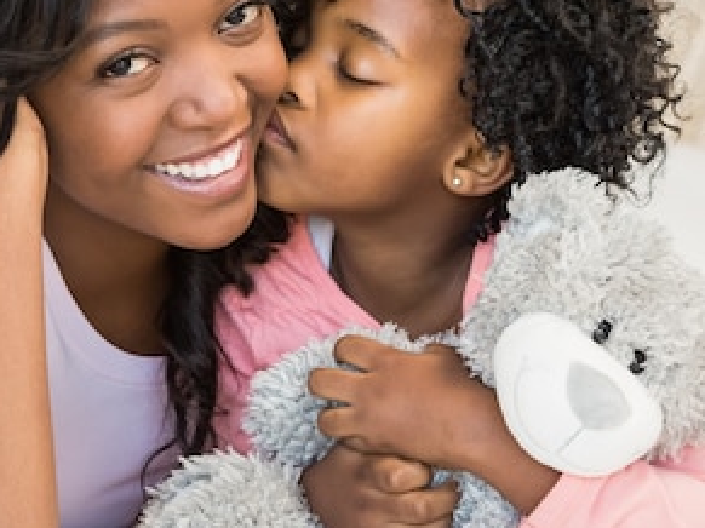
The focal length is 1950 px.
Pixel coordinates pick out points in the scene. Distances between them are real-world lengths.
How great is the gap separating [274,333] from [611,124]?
288 millimetres

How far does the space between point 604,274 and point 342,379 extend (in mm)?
180

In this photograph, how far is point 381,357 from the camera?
4.11 ft

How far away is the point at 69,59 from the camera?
1.22m

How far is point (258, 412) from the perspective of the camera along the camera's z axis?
1.31 metres

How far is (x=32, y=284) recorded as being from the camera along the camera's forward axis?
1.20 metres

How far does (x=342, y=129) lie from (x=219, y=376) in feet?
0.72

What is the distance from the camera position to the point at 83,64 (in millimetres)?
1223

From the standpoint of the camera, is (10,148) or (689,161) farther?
(689,161)

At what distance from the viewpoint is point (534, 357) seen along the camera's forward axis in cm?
115

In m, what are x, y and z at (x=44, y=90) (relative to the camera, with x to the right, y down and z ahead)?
(-0.20, -0.11, 1.25)

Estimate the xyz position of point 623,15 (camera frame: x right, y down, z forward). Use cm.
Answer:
(19, -17, 137)

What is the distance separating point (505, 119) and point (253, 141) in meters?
0.18

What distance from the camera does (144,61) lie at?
1237 millimetres

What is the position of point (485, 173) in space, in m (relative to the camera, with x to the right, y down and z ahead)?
(0.10, -0.07, 1.41)

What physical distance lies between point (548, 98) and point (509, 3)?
7cm

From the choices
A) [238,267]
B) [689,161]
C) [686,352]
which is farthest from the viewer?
[689,161]

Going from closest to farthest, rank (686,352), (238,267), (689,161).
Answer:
(686,352)
(238,267)
(689,161)

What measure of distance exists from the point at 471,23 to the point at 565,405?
1.08 feet

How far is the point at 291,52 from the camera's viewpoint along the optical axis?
4.58 feet

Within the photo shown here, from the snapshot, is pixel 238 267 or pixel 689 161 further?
pixel 689 161

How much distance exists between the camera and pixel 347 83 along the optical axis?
1.37m
